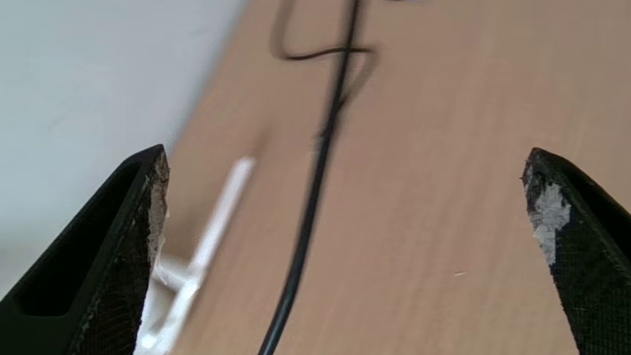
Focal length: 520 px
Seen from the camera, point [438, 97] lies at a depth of 407 mm.
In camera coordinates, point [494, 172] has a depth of 357 mm.
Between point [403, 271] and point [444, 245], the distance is 33 mm.
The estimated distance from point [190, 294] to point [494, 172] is 262 mm.
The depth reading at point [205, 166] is 493 mm.
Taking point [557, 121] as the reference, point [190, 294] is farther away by 85 mm.
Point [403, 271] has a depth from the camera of 358 mm.
